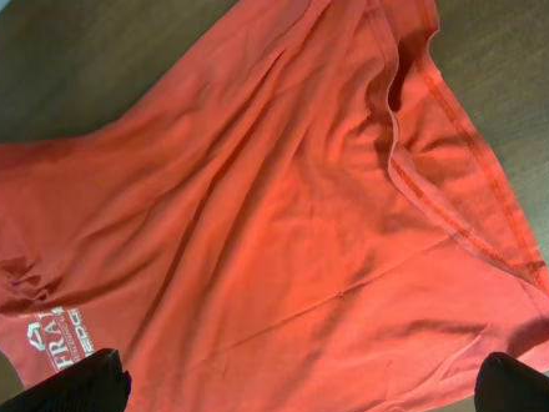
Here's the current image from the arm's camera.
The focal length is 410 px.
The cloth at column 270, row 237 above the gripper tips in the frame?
Yes
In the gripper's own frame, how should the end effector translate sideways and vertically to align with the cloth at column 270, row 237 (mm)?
Left 34 millimeters, down 116 millimeters
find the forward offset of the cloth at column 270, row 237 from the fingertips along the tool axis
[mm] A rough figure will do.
302 millimeters
